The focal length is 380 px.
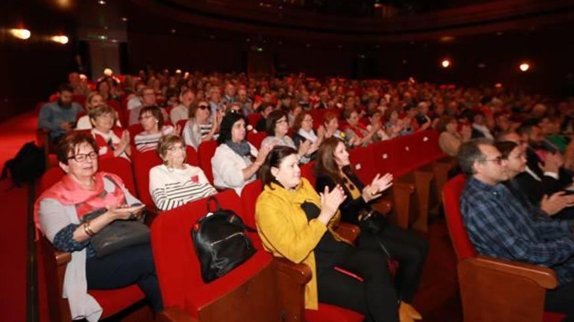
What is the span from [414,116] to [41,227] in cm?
555

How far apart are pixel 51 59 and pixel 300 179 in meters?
10.8

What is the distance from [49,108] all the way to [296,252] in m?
4.29

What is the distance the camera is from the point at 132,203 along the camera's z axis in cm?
230

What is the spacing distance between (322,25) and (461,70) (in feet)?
22.3

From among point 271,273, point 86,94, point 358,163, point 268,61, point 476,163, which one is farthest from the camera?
point 268,61

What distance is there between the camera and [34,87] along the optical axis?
9.09 metres

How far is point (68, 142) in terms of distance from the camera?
197cm

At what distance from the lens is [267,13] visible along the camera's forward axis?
14934 millimetres

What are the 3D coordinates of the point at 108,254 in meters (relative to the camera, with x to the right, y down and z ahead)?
(-0.89, 0.47, 1.89)

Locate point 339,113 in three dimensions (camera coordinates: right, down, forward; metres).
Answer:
(0.99, -0.90, 7.11)

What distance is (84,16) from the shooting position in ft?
36.1

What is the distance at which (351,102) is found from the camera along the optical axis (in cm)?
681

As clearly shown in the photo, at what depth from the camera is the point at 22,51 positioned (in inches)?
323

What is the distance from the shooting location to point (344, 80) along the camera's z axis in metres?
16.5

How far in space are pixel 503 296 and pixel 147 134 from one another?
310 cm

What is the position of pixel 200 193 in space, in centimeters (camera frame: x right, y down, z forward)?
(-57, 21, 247)

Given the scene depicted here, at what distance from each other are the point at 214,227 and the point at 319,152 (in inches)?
46.1

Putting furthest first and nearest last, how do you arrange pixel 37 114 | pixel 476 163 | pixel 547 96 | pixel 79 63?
1. pixel 547 96
2. pixel 79 63
3. pixel 37 114
4. pixel 476 163

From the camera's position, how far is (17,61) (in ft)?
26.0

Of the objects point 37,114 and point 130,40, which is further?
point 130,40

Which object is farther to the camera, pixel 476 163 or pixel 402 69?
pixel 402 69
